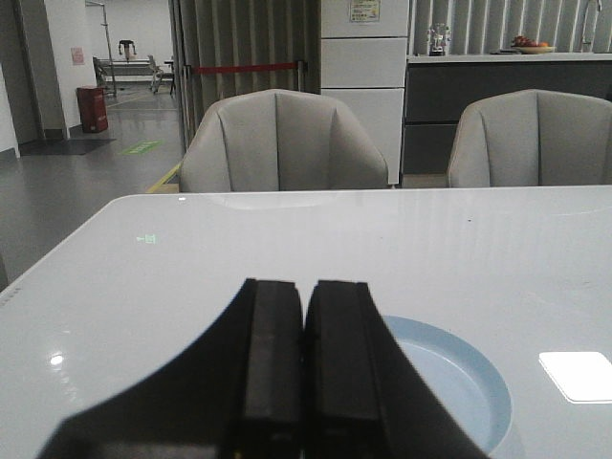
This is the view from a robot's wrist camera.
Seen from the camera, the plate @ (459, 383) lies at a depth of 389 mm.
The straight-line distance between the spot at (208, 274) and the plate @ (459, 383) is 320 mm.
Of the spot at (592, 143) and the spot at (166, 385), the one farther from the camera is the spot at (592, 143).
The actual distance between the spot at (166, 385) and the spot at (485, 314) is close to 471 mm.
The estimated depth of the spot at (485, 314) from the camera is 488 mm.
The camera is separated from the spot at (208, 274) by 583 mm.
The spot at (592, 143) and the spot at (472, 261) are 649 mm apart.
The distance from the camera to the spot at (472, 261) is 605 mm.
